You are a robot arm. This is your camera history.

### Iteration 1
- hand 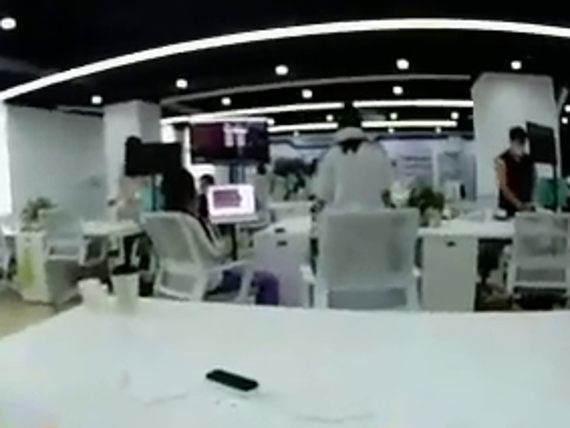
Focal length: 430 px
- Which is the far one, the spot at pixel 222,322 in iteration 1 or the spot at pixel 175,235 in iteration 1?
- the spot at pixel 175,235 in iteration 1
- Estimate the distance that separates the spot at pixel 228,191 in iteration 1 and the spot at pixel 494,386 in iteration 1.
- Best guess: 8.9 feet.

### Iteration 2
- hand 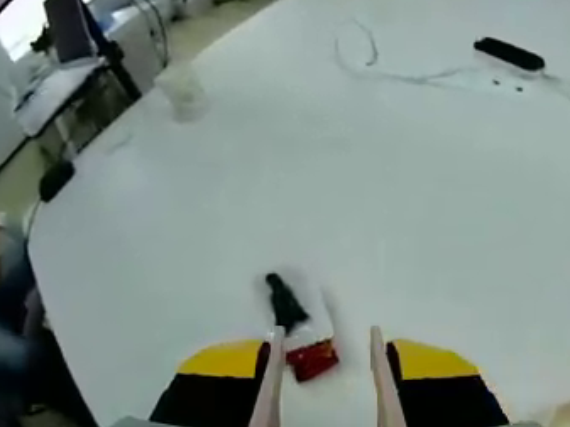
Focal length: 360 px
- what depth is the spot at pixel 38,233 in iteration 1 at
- The spot at pixel 38,233 in iteration 1 sits about 11.9 feet away.
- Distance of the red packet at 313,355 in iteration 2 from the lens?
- I'd estimate 0.8 feet.

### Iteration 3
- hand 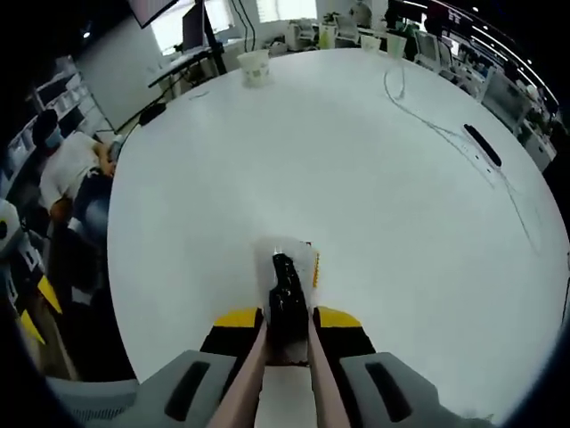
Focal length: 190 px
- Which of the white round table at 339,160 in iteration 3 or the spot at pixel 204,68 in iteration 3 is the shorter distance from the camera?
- Going with the white round table at 339,160 in iteration 3.
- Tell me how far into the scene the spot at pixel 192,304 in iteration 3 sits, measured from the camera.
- 0.5 feet, roughly.
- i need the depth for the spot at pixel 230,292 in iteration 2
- Roughly 1.1 feet from the viewpoint.
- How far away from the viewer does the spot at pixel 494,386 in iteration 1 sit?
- The spot at pixel 494,386 in iteration 1 sits about 2.3 feet away.
